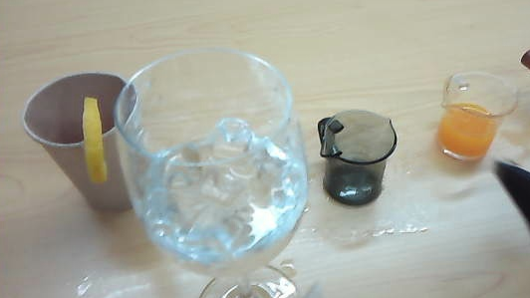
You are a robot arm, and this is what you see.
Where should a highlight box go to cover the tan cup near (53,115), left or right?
Left

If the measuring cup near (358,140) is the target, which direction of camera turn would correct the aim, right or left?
Right

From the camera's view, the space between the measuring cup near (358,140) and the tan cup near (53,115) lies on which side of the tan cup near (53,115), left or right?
Right

